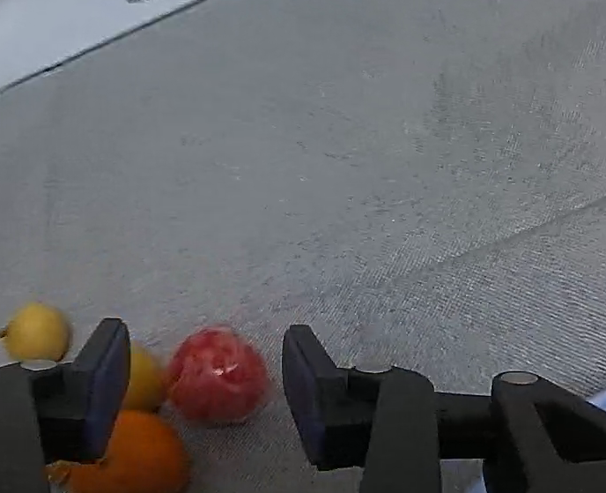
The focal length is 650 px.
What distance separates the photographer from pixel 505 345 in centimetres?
19.9

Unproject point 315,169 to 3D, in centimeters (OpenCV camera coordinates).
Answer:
(0.5, -3.0, 26.2)

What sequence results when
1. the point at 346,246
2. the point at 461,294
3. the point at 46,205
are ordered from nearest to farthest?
1. the point at 461,294
2. the point at 346,246
3. the point at 46,205

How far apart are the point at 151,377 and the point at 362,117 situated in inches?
5.20

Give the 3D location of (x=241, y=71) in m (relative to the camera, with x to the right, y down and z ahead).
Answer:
(-0.028, -0.083, 0.309)

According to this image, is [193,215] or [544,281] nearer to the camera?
[544,281]

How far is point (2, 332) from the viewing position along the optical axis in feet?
0.802

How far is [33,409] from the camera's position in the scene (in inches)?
3.31

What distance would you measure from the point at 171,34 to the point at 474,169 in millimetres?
197

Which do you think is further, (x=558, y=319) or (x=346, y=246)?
(x=346, y=246)

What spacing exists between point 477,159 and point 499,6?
82 millimetres

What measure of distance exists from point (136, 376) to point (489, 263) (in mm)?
123

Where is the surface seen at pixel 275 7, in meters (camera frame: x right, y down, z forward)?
(-0.012, -0.122, 0.326)

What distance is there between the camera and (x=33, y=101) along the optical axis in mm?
358

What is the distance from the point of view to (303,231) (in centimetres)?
24.9

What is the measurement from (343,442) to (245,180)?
18.5 cm

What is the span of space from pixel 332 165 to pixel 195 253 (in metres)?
0.064

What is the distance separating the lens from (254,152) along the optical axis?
278 mm

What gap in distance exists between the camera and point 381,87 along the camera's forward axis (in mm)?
271

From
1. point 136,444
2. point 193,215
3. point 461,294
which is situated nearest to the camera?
point 136,444

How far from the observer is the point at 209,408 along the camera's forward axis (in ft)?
0.674

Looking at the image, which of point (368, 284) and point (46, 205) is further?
point (46, 205)

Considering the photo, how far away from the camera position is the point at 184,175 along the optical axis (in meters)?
0.285
